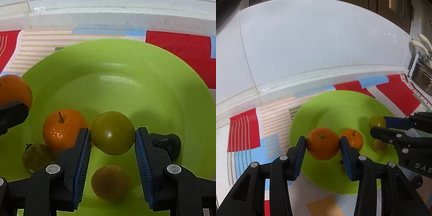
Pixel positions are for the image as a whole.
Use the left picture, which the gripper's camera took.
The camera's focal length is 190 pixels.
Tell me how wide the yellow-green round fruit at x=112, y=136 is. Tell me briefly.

Roughly 2.8 centimetres.

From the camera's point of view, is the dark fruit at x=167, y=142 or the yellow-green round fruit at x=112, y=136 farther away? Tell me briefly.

The dark fruit is the more distant one.

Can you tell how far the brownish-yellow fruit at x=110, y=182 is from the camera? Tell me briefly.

The brownish-yellow fruit at x=110, y=182 sits about 12.0 centimetres away.

